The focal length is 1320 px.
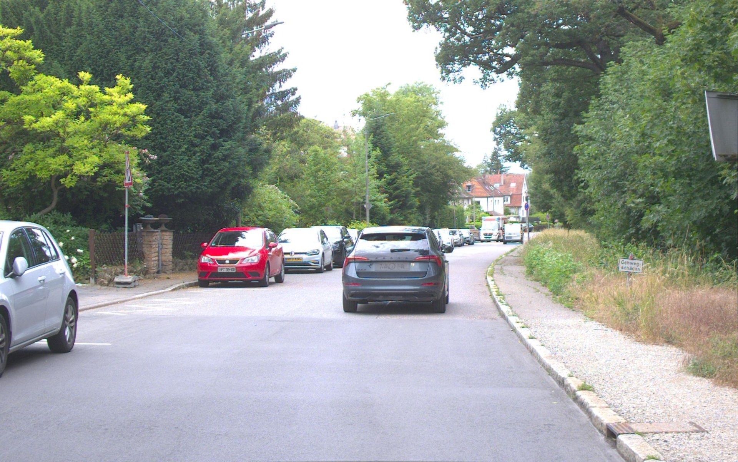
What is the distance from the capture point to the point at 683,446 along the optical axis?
8.45m

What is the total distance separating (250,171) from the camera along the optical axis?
37.5m

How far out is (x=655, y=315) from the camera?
1568 cm

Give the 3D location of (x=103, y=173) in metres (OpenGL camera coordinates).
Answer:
(-5.69, 1.12, -28.45)

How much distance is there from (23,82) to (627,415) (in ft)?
94.6

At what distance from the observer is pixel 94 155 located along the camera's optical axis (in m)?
28.9

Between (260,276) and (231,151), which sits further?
(231,151)

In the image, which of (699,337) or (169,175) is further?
(169,175)

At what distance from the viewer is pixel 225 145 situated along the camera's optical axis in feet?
117

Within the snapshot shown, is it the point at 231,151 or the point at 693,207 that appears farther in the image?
the point at 231,151

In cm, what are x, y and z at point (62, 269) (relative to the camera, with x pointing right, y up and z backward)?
(-322, -46, -1397)

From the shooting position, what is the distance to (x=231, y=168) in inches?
1398

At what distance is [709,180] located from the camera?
2546 centimetres

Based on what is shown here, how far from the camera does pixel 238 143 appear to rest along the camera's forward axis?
35.9 m

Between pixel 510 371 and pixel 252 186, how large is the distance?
29.6 metres

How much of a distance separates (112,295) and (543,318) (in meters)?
10.3

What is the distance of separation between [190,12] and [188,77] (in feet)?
6.42

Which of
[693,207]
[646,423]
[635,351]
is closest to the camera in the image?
[646,423]

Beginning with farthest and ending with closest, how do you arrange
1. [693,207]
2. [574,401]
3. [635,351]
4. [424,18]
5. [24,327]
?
[424,18] → [693,207] → [635,351] → [24,327] → [574,401]

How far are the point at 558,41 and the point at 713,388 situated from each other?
3854 cm

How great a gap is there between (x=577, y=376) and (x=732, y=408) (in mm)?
2339

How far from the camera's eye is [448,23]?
5635 centimetres

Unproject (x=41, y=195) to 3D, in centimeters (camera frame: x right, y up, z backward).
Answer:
(-743, 70, -3011)
